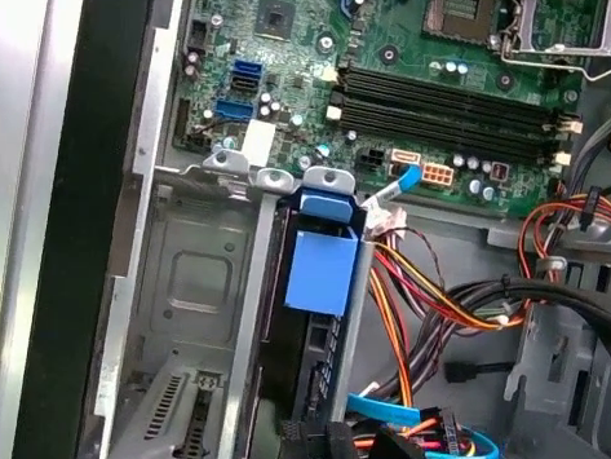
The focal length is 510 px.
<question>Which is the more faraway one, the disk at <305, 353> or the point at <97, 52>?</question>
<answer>disk at <305, 353></answer>
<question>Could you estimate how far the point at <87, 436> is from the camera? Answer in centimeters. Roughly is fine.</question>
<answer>15</answer>
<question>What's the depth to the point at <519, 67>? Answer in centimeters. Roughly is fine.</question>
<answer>32</answer>
